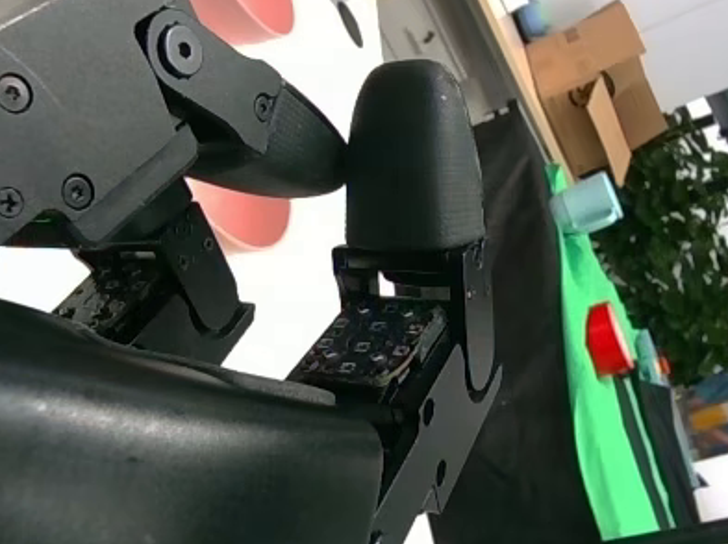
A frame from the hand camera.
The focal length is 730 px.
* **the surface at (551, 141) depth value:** 81 inches
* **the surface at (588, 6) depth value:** 86 inches
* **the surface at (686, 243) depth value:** 141 inches
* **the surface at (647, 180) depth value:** 139 inches
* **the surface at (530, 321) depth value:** 40 inches
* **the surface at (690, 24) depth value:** 88 inches
